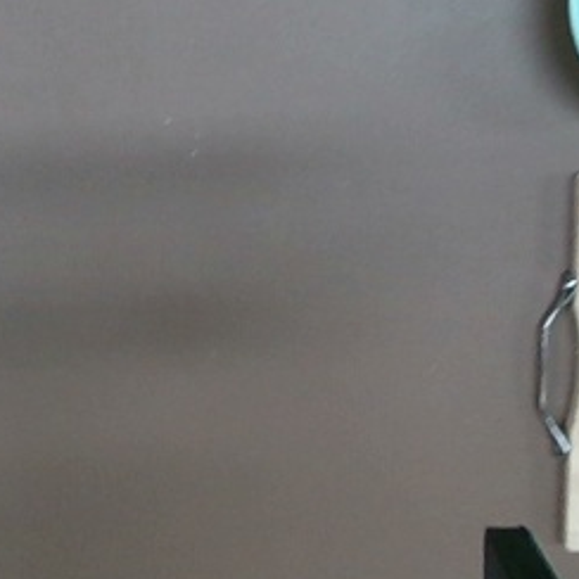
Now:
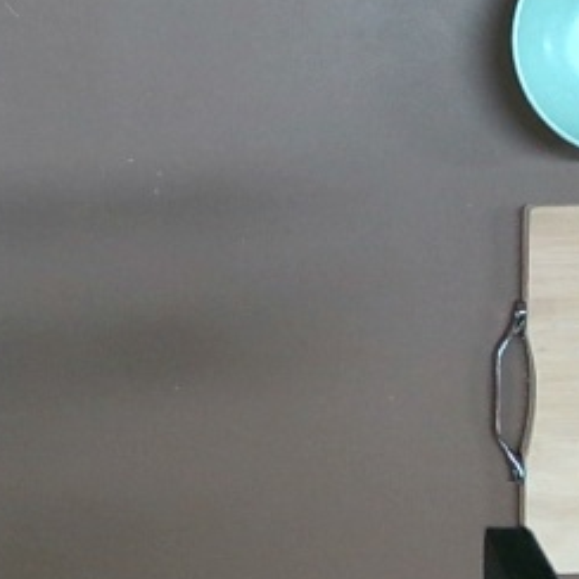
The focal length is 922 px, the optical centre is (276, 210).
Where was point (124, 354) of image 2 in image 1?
[160, 319]
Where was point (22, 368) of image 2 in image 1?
[56, 332]
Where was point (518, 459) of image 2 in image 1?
[562, 434]
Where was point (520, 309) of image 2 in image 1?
[570, 280]
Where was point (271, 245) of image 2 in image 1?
[312, 210]
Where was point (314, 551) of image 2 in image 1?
[351, 523]
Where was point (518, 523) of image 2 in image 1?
[561, 499]
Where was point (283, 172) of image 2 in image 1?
[326, 134]
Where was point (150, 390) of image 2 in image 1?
[186, 356]
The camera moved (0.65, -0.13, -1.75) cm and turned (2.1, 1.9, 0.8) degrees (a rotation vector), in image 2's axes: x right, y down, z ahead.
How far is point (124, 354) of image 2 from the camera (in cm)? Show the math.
In image 1: (160, 319)
Lens distortion: small
Without the rotation = (160, 319) rotated by (-2.1, -1.9, -0.8) degrees = (130, 356)
Disparity in x = 130 - 124 = 6 px, too small to triangulate
Depth by eye: about 58.4 cm
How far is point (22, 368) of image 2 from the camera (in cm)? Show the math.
In image 1: (56, 332)
Lens distortion: small
Without the rotation = (56, 332) rotated by (-2.1, -1.9, -0.8) degrees = (24, 371)
Disparity in y = 371 - 368 = 3 px, too small to triangulate
Depth by eye: about 58.8 cm
